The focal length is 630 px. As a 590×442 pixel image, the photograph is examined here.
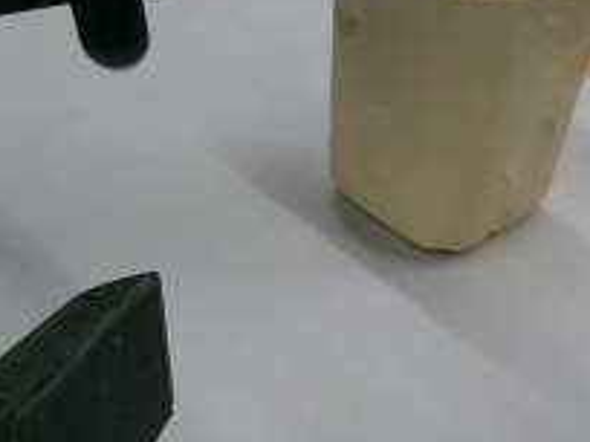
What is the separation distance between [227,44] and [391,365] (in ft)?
0.936

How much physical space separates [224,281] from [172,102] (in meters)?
0.152

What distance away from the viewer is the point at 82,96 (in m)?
0.369

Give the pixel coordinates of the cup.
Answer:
[461, 76]

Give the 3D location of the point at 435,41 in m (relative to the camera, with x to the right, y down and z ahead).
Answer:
(0.046, -0.058, 0.203)

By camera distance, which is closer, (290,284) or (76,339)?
(76,339)

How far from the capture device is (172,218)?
11.05 inches

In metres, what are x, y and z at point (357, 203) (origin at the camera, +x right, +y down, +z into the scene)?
(0.028, -0.007, 0.277)

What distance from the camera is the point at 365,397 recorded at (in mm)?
201

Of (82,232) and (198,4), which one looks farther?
(198,4)

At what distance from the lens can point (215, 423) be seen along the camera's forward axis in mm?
196

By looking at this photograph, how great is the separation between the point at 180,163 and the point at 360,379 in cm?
15.5

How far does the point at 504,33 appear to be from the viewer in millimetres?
194

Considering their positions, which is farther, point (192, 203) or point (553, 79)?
point (192, 203)

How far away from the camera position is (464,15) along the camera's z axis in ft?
0.631

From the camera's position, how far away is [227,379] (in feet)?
0.686

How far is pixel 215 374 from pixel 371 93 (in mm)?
116

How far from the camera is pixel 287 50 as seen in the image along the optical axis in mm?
426
